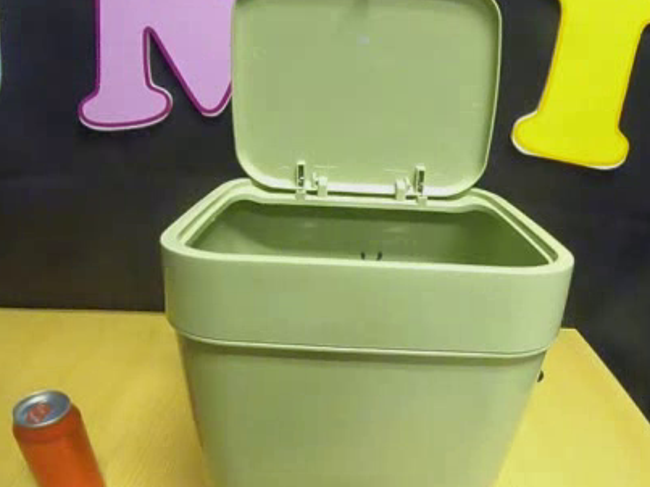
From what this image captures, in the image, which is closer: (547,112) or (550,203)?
(547,112)

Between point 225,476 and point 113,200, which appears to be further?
point 113,200

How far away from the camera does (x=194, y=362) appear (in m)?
0.249

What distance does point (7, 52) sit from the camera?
1.684 feet

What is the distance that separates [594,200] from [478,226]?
32.8 centimetres

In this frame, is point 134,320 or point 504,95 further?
point 134,320

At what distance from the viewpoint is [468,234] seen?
0.392 meters

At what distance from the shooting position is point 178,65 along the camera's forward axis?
0.539m

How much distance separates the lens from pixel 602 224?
624 millimetres

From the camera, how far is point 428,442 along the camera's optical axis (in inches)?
10.02

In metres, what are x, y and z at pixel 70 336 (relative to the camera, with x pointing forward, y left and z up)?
(0.698, 0.381, -0.142)

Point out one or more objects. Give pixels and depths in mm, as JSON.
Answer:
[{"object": "garbage bin", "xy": [362, 444], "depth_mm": 256}]

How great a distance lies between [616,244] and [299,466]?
0.577 meters

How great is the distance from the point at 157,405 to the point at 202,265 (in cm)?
40.2

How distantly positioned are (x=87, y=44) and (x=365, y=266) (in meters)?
0.503

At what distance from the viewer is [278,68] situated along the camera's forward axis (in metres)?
0.368

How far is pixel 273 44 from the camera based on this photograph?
0.360 metres

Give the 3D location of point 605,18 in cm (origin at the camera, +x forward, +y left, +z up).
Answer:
(48.8, -32.0, 31.9)
